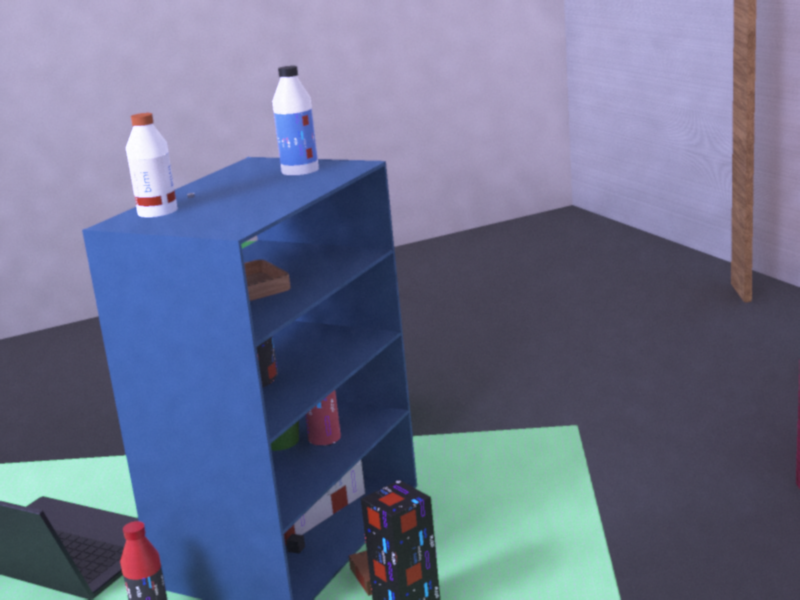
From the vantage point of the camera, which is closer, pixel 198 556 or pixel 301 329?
pixel 198 556

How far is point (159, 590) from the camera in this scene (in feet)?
5.494

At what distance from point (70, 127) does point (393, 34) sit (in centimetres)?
156.9

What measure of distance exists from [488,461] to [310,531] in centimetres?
37.0

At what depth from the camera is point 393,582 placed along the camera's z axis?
1.625 meters

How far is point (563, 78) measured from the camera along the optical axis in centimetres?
595.4

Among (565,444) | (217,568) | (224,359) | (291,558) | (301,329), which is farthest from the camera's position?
(565,444)

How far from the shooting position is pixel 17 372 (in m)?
4.673

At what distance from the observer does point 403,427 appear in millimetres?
1997

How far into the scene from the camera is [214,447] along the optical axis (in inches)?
64.65

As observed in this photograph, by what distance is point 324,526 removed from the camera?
1.926 meters

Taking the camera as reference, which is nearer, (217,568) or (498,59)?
(217,568)

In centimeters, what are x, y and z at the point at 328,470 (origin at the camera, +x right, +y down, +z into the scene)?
(-11.2, 26.7, 180.3)

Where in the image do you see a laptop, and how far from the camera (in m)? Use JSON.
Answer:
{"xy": [46, 553], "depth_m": 1.754}

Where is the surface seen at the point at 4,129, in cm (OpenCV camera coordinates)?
(-165.3, -71.3, 481.9)

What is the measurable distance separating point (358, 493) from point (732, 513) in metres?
1.590

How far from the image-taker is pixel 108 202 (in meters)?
5.096

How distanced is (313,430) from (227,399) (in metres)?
0.299
